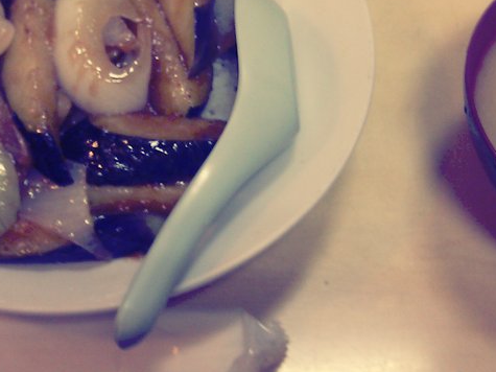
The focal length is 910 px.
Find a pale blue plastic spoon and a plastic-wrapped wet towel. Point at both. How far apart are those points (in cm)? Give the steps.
Pale blue plastic spoon: pixel (227, 159), depth ~ 30.3 cm
Plastic-wrapped wet towel: pixel (20, 359), depth ~ 31.9 cm
Offset across the image ~ 10.0 cm
Depth offset = 31.9 - 30.3 = 1.6 cm
Total distance = sqrt(offset across the image**2 + depth offset**2) = sqrt(10.0**2 + 1.6**2) = 10.1 cm
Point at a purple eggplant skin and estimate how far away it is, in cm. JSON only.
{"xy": [34, 71], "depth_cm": 32.6}
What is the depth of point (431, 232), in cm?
36.6
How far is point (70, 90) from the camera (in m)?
0.326
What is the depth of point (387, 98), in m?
0.396
